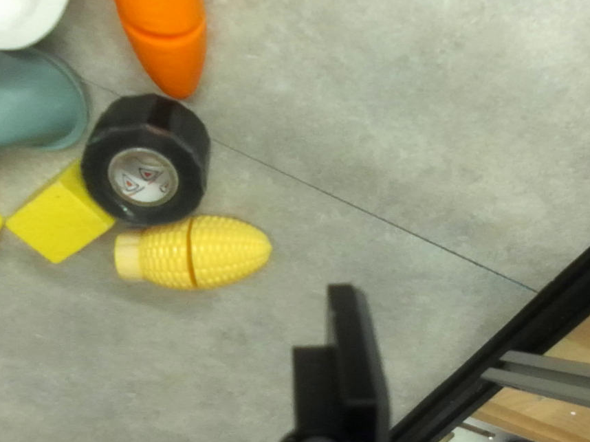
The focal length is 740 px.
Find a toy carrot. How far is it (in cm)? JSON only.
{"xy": [161, 9], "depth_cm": 28.0}
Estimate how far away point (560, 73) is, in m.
0.327
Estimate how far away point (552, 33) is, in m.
0.314
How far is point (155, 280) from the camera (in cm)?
37.5
